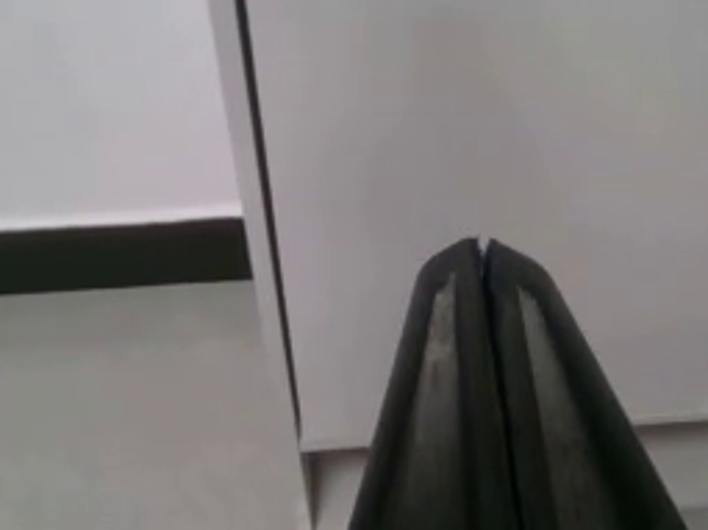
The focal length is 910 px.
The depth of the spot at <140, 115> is 0.546 m.
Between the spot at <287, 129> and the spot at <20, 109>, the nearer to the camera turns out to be the spot at <287, 129>.
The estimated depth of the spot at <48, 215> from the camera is 0.590 m.
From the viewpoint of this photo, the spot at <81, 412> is 0.572 m away.
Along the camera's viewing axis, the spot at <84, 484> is 0.544 m out.
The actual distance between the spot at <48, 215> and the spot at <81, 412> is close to 0.127 m.
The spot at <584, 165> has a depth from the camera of 0.314 m.
